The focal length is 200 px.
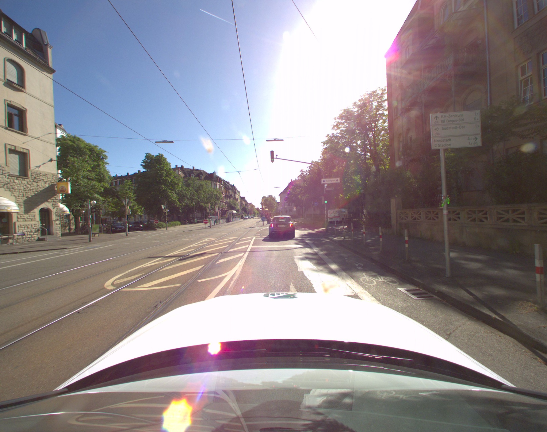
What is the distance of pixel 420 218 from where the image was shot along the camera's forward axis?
9.38 meters

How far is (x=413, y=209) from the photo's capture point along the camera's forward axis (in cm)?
991

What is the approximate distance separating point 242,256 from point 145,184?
3598 centimetres

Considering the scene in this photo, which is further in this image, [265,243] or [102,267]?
[265,243]

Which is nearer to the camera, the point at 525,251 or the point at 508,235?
the point at 525,251

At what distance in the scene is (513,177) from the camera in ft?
22.8

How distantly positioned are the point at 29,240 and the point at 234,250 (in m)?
19.5

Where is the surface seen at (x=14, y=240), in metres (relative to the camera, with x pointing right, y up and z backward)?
(-19.06, -1.81, -14.85)

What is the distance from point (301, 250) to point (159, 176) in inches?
1399

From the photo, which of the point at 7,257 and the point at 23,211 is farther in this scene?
the point at 23,211

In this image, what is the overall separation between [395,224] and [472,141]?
24.5 ft

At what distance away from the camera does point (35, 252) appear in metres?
12.1

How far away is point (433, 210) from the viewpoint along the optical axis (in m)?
8.79

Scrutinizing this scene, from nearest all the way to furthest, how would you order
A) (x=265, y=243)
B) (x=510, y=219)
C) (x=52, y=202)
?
(x=510, y=219), (x=265, y=243), (x=52, y=202)

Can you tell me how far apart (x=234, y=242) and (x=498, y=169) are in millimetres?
11352

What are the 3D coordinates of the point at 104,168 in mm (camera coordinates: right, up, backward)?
(-31121, 8334, -36901)

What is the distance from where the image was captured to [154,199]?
35976 millimetres

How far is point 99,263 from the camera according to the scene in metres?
7.44

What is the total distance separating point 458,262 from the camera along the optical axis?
5.35 metres

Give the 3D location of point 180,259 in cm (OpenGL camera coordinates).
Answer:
(-340, -157, -719)

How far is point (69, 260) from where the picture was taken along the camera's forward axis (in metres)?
8.56

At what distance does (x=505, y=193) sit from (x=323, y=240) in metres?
7.33

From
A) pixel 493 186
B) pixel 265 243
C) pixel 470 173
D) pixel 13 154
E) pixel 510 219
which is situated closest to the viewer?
pixel 510 219
